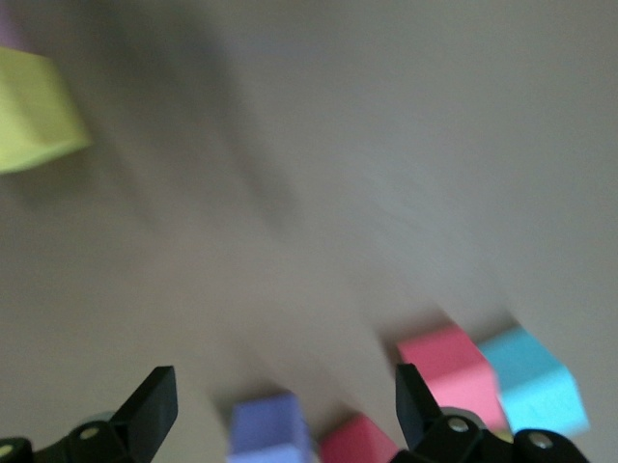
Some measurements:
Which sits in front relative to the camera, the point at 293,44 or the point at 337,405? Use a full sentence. Out of the point at 293,44 and the point at 337,405, closest to the camera is the point at 293,44.
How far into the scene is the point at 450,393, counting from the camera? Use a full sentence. From where the picture was taken, the point at 450,393 is about 11.3 inches away.
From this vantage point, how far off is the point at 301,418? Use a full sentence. Seen from the camera, the point at 301,418 lies at a depth of 13.9 inches.
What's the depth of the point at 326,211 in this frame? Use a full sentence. The depth of the point at 326,211 is 12.0 inches.
